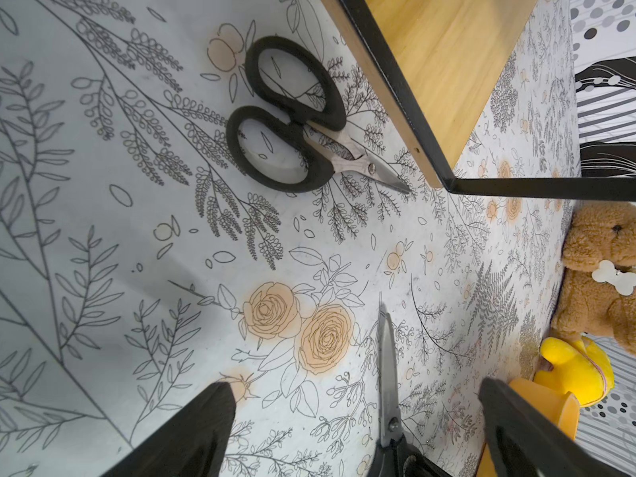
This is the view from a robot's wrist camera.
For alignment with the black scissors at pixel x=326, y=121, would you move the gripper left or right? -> left
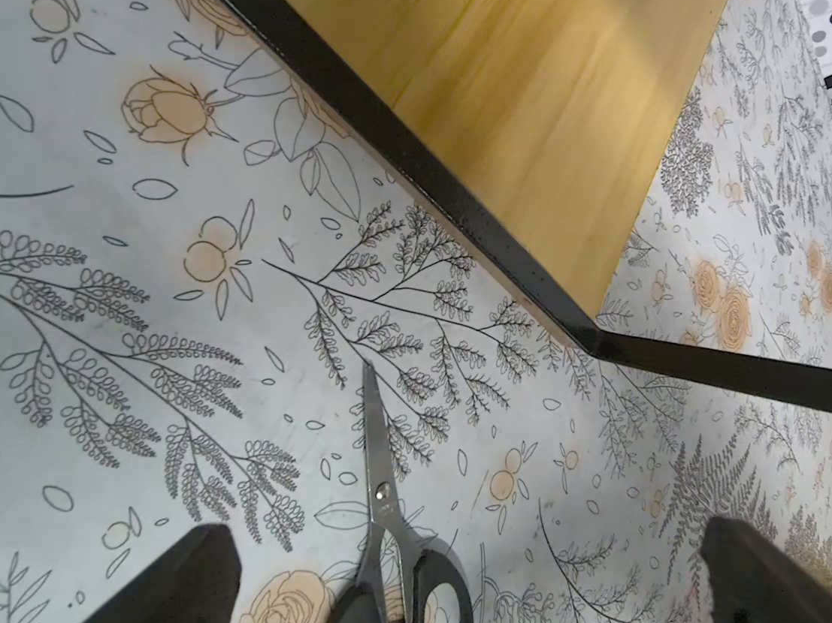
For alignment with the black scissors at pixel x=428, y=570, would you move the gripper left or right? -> left
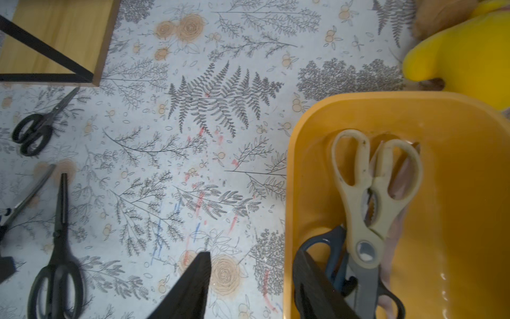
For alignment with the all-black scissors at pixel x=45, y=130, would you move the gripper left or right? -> left
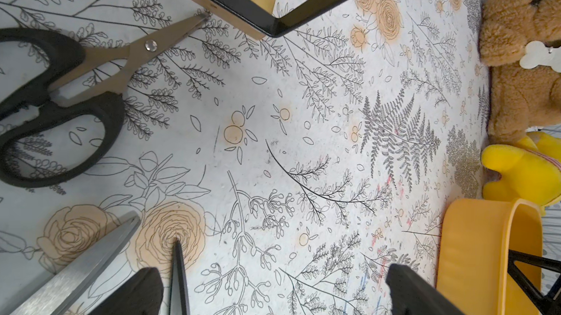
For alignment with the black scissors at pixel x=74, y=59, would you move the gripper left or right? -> left
